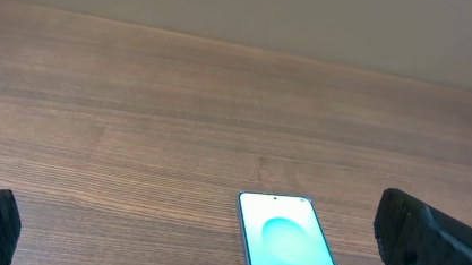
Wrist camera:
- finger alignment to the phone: Right: 69mm; down: 176mm.
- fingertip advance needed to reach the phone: 135mm.
